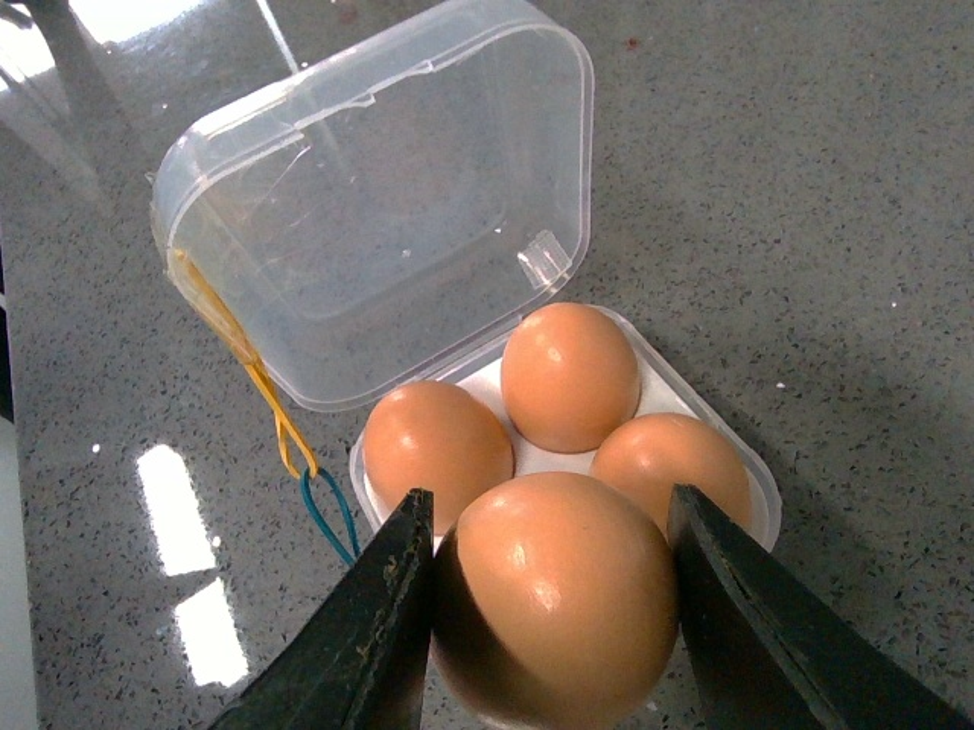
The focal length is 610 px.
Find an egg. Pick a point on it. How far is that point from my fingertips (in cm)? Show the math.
Where the fingertips would meet: pixel (536, 508), depth: about 10.0 cm
Egg: pixel (556, 609), depth: about 8.1 cm
Ahead = object depth - fingertip depth = 8.1 - 10.0 = -1.9 cm
Right of the fingertips: about 0.1 cm
Down from the fingertips: about 0.9 cm
Total distance = sqrt(ahead^2 + right^2 + down^2) = sqrt((-1.9)^2 + 0.1^2 + 0.9^2) = 2.1 cm
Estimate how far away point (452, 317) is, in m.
0.242
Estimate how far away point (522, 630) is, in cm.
8.2
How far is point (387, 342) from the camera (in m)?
0.243
